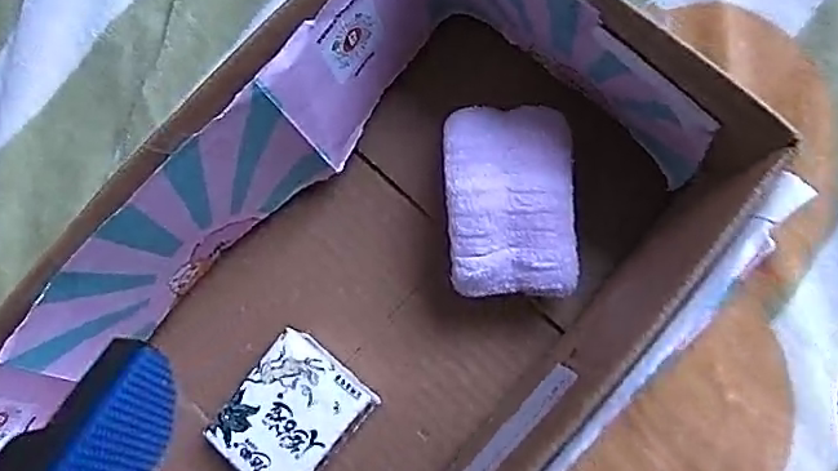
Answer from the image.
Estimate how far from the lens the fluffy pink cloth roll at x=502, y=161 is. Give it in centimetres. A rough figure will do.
around 31 centimetres
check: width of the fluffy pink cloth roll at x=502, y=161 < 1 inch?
no
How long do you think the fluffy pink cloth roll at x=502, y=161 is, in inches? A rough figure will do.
around 3 inches
